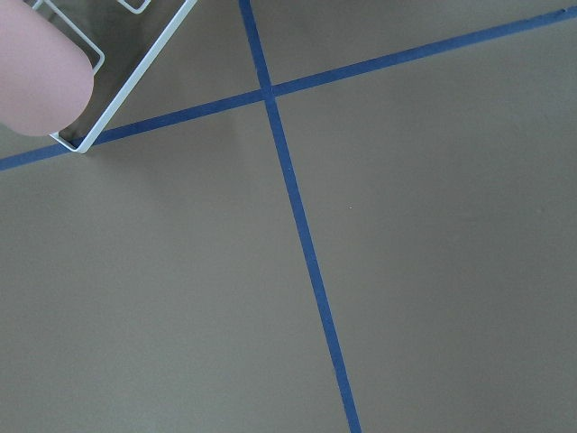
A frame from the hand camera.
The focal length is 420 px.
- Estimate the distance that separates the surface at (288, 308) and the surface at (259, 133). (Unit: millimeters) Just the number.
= 156
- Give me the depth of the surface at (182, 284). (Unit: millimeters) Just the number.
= 371
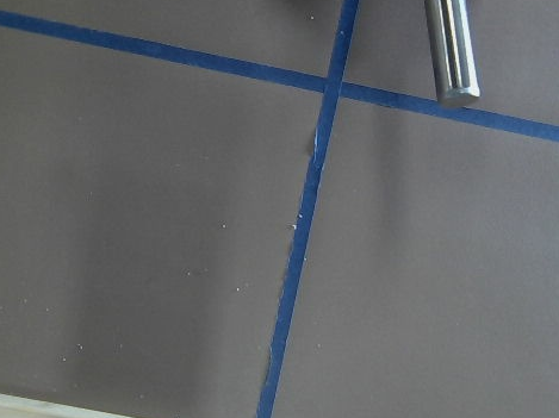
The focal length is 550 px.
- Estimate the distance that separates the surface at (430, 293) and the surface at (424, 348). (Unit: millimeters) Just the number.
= 37
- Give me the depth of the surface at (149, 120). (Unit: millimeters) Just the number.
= 367
